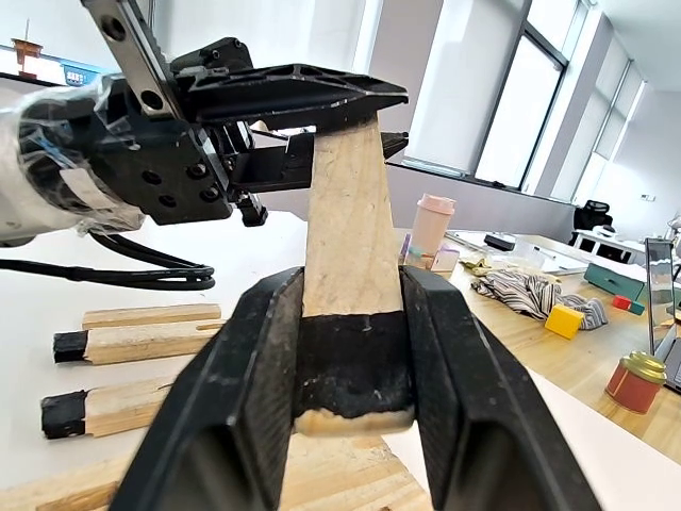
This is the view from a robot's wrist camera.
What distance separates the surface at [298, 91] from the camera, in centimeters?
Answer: 13.7 centimeters.
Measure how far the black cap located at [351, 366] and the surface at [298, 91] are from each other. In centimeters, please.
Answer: 11.6 centimeters.
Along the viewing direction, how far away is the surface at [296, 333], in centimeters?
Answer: 8.4 centimeters.
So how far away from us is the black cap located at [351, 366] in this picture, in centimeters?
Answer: 8.1 centimeters.
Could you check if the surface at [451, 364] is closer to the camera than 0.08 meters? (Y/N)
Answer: Y.
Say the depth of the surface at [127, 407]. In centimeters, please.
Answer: 23.4 centimeters.
